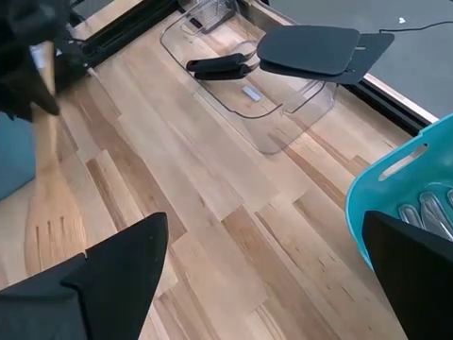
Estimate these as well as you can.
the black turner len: 15.0 cm.
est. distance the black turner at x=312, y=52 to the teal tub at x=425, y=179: 20.4 cm.
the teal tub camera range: 36.3 cm.
